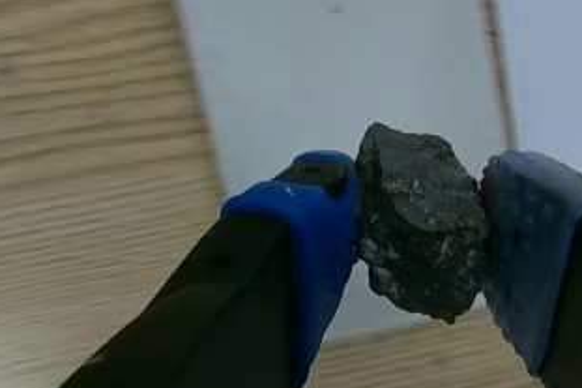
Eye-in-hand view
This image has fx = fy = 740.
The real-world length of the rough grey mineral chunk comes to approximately 3 cm.
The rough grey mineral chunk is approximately 2 cm in width.
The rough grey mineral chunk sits 13 cm from the camera.
